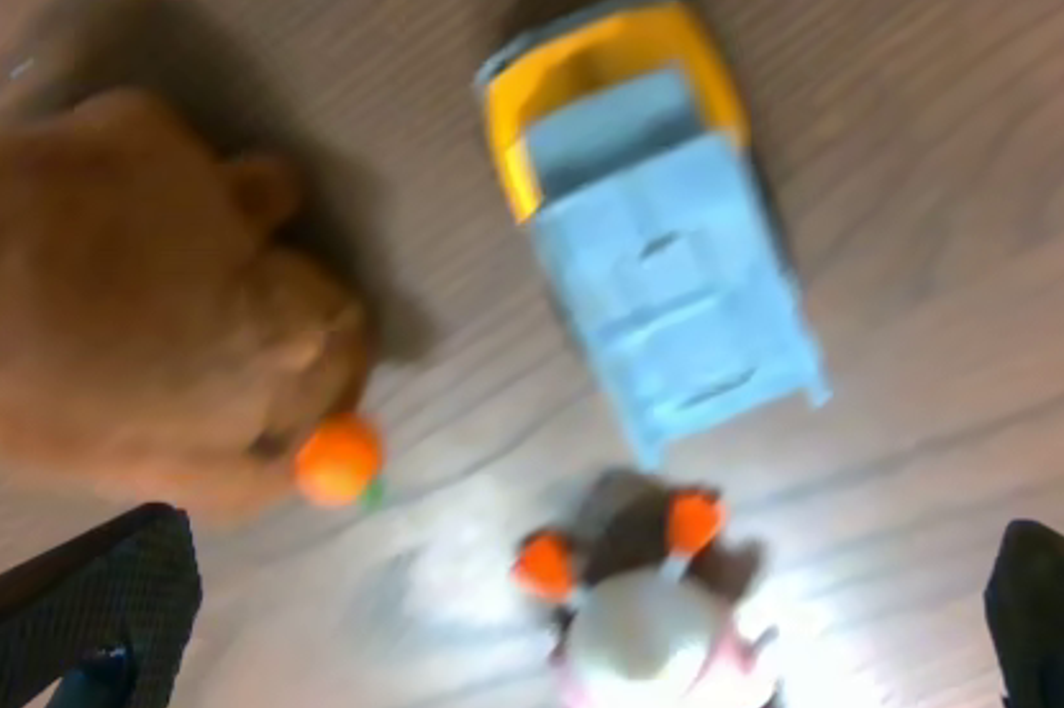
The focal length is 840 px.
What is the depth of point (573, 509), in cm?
26.4
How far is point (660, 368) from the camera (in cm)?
18.4
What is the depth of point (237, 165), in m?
0.238
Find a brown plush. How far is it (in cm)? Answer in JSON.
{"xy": [116, 345], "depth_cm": 18.4}
